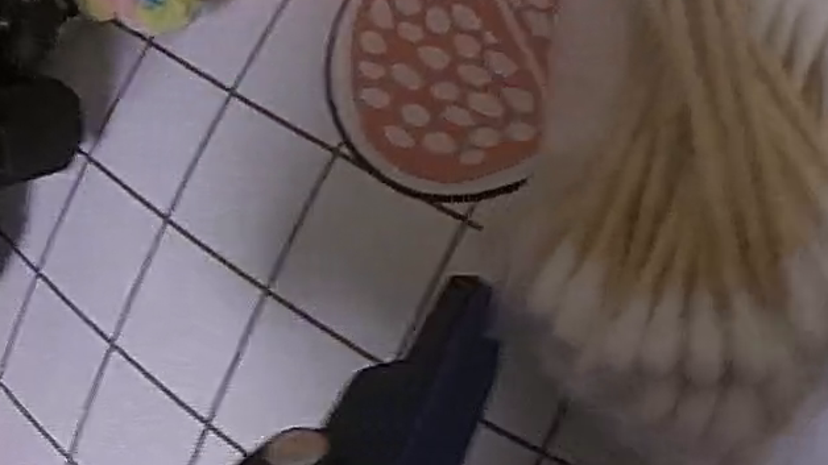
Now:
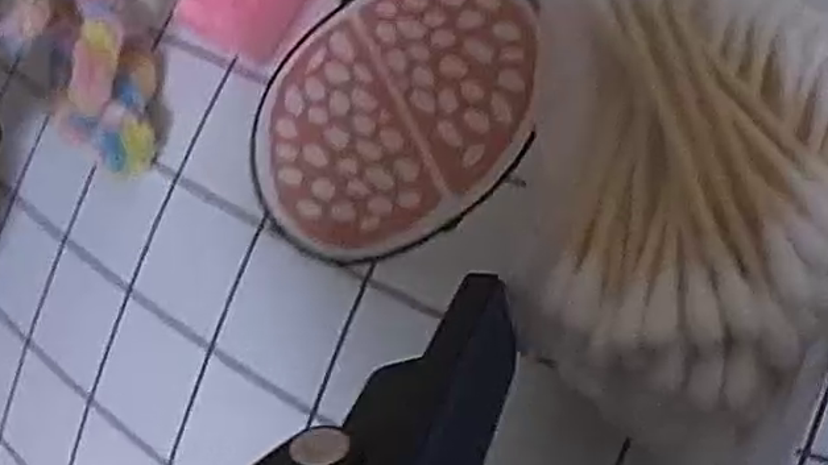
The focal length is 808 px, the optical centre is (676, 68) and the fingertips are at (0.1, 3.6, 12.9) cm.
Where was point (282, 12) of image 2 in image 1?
out of view
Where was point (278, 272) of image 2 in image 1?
[355, 206]
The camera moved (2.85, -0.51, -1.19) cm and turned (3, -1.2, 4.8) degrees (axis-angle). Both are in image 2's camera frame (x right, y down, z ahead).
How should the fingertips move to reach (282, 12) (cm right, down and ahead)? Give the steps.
Same point in image 1: out of view, so can't triangulate
Depth ≈ 16.1 cm
Right of the camera ≈ -8.6 cm
Down from the camera ≈ -1.2 cm
From the fingertips = (right, down, depth) - fingertips = (-8.6, -1.2, 16.1) - (0.1, 3.6, 12.9) = (-8.7, -4.8, 3.2) cm
Between the fingers? no
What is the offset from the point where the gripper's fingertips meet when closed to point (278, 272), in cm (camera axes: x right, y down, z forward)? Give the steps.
Same point in image 1: (355, 206)
Lens distortion: too large to triangulate
Depth ≈ 14.4 cm
Right of the camera ≈ -8.0 cm
Down from the camera ≈ 4.1 cm
From the fingertips = (right, down, depth) - fingertips = (-8.0, 4.1, 14.4) - (0.1, 3.6, 12.9) = (-8.1, 0.5, 1.5) cm
Between the fingers? no
